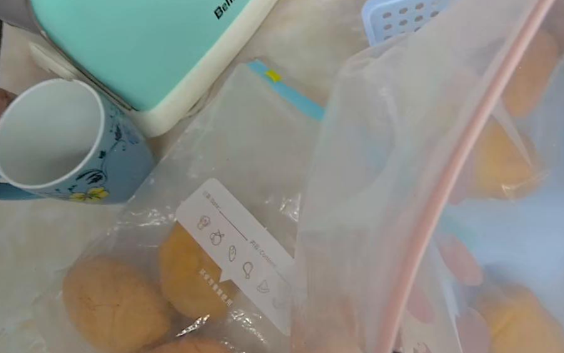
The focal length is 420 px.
I wonder if point [229, 286] is further away from the camera than point [105, 223]. (Y/N)
N

Camera-to-point [110, 149] range, in mm? Number only.
344

Quick one: depth of point [99, 126], in mm? Number only.
369

How far away from the viewer does point [204, 10] sit, in mm? Number only.
381

If you stretched a string from point [229, 286] straight to point [110, 149], how long would it be, in mm? Number only.
130

In this photo, does point [244, 67] lie less than 700 millimeters from the point the shot was taken from? (Y/N)
Y

